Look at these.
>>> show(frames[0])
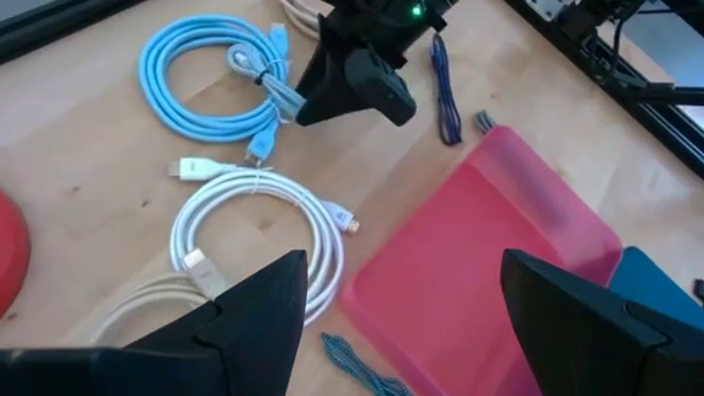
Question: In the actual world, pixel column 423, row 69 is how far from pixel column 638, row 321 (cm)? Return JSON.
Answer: {"estimate_cm": 47.3}

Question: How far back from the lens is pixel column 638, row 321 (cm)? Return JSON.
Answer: {"estimate_cm": 6.4}

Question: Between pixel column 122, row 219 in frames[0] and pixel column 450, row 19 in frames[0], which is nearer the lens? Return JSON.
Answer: {"estimate": "pixel column 122, row 219 in frames[0]"}

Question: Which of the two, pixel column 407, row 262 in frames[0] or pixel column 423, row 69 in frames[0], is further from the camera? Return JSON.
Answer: {"estimate": "pixel column 423, row 69 in frames[0]"}

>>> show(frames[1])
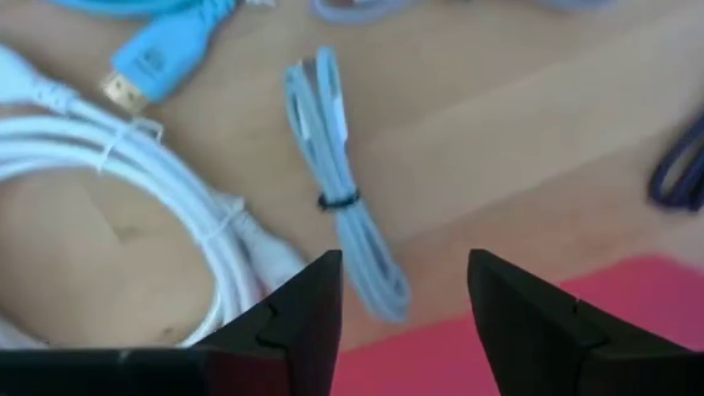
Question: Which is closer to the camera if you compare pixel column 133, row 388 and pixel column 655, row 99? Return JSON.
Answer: {"estimate": "pixel column 133, row 388"}

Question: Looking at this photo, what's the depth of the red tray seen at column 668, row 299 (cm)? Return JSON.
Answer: {"estimate_cm": 17.8}

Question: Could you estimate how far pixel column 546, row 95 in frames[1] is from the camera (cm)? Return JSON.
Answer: {"estimate_cm": 15.4}

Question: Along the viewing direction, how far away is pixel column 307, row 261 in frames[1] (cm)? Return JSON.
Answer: {"estimate_cm": 17.6}

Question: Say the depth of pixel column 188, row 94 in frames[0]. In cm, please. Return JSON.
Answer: {"estimate_cm": 38.3}

